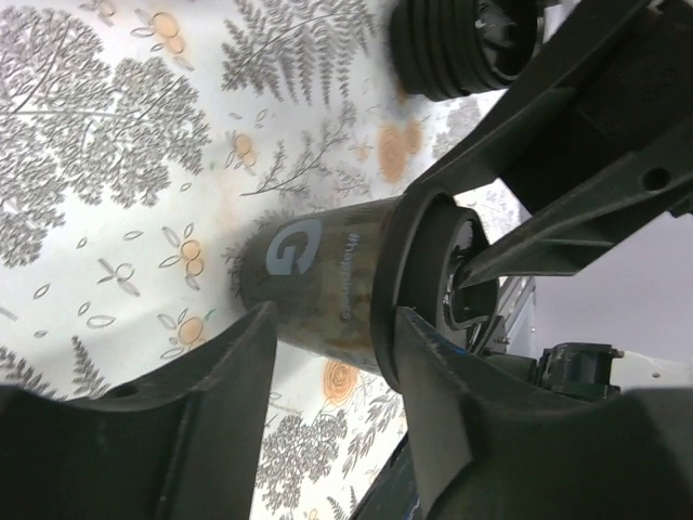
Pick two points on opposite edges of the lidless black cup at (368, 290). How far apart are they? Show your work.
True span ~ 7.5 cm
Edge pixels: (350, 206), (388, 381)
Apparent span = sqrt((388 - 350)**2 + (381 - 206)**2) = 179 px
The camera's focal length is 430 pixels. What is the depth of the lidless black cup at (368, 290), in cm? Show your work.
Depth = focal length * true span / apparent span = 430 * 7.5 / 179 = 18.0 cm
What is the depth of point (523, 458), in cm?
5.1
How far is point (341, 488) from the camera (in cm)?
29.9
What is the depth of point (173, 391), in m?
0.07
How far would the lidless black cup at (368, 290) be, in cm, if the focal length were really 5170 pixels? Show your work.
Depth = focal length * true span / apparent span = 5170 * 7.5 / 179 = 216.6 cm
